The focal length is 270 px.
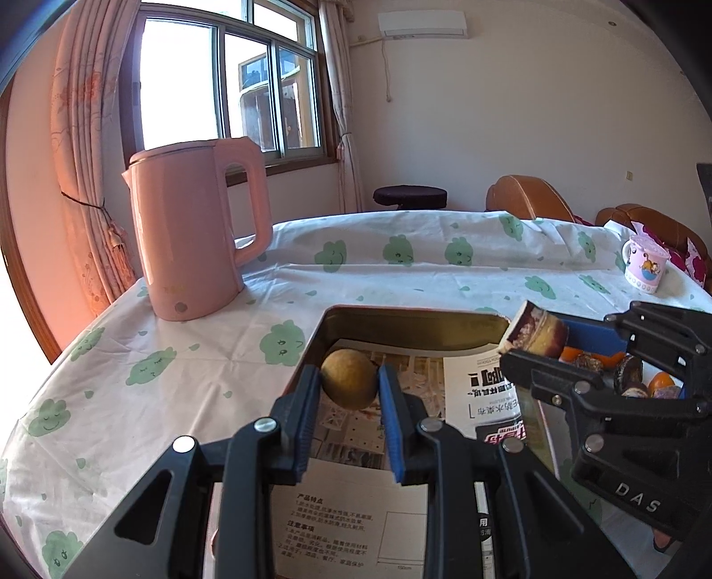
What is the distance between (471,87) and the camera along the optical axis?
5.284 ft

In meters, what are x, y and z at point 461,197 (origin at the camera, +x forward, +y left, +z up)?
(2.178, -1.026, 0.970)

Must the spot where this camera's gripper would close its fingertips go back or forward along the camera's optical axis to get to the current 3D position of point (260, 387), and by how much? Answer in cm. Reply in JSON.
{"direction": "forward", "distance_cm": 7.4}

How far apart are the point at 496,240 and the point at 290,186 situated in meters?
1.52

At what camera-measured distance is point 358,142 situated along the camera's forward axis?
2212mm

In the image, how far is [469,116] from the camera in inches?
69.58

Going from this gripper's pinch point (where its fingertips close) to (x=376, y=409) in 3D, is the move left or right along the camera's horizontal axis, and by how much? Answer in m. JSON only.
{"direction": "right", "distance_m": 0.020}

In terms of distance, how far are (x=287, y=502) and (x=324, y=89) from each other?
2.51 m

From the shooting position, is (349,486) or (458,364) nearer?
(349,486)

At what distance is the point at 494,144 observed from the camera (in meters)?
1.82

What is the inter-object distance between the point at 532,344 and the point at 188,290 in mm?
334

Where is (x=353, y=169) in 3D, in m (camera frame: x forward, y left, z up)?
(2.108, -0.040, 1.141)

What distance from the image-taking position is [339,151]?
6.683 feet

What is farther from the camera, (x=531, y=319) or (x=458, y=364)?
(x=458, y=364)

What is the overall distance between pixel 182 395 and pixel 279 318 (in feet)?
0.44

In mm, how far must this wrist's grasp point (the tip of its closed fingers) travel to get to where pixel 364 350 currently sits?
100

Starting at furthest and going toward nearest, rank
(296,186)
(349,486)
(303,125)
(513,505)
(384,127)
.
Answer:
1. (384,127)
2. (303,125)
3. (296,186)
4. (349,486)
5. (513,505)

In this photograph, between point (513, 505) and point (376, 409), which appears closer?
point (513, 505)

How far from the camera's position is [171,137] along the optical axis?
841 millimetres

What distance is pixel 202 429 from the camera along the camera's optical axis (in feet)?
0.55

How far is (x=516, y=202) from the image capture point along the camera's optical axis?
4.006 feet

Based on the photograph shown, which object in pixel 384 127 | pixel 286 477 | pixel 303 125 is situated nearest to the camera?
pixel 286 477

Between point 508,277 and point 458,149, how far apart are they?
2.22m

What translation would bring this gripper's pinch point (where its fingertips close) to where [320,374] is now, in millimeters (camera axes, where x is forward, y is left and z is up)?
(-12, 12, 3)

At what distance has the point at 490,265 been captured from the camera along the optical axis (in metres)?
0.36

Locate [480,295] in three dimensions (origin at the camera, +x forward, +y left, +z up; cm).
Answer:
(30.0, -15.8, 1.2)

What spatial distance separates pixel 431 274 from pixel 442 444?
30.5 cm
